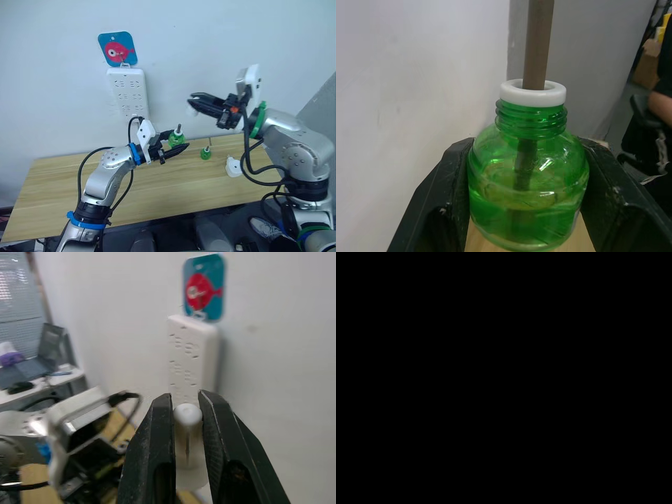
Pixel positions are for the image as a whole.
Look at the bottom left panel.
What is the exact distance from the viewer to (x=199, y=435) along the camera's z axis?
0.297ft

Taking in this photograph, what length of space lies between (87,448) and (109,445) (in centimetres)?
1.9

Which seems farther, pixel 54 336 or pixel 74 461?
pixel 54 336

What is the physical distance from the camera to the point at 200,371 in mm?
235

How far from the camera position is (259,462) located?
0.061 metres

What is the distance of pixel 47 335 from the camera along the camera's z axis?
3.253 feet

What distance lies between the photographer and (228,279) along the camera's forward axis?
202mm

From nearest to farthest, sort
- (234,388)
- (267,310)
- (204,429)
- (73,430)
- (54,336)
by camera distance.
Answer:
(204,429) → (73,430) → (267,310) → (234,388) → (54,336)

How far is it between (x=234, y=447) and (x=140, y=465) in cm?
2.9

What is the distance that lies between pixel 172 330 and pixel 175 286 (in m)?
0.062

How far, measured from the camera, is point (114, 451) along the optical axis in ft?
0.604

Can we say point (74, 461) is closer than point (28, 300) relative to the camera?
Yes

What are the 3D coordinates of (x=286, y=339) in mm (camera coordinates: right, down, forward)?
(104, -35, 178)

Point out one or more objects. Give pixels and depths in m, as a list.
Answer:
- tiny white dome cap (187, 412): 0.090 m

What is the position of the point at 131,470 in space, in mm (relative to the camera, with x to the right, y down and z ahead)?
(-11, 27, 60)

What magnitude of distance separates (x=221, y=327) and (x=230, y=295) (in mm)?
35

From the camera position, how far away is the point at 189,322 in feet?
0.732

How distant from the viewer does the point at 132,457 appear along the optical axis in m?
0.063
